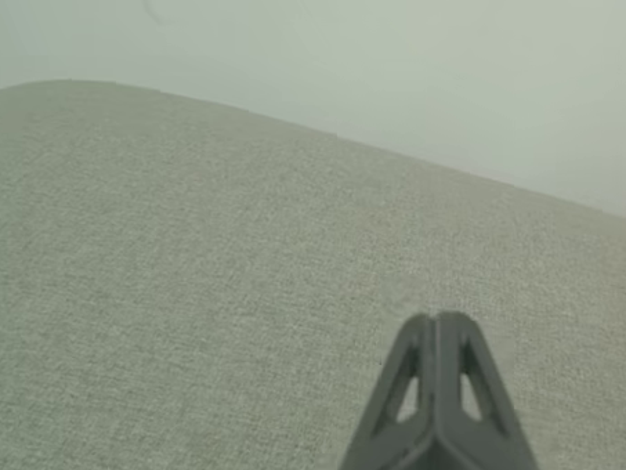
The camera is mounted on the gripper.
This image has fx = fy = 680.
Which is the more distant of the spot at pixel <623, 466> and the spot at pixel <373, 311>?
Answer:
the spot at pixel <373, 311>
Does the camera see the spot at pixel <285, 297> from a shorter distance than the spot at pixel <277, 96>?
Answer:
Yes
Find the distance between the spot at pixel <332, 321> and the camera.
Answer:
Estimated at 0.299 m.
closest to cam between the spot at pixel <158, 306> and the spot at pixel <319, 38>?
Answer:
The spot at pixel <158, 306> sits closer.
